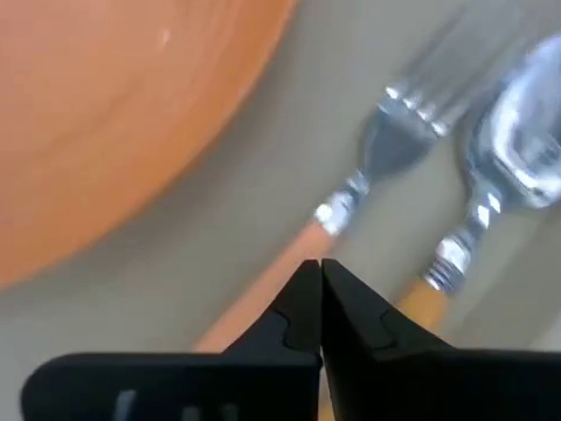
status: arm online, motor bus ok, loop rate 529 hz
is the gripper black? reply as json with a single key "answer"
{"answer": "yes"}
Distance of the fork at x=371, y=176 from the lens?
13.8 cm.
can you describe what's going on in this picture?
a black gripper reaches in from the bottom edge, over a plain greyish surface with some cutlery on it. a metal fork and a metal spoon with coloured handles lie side by side on the right, and part of a big round orange dish fills the upper left. the picture is a bit blurry.
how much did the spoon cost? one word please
unknown
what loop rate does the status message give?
529 hz
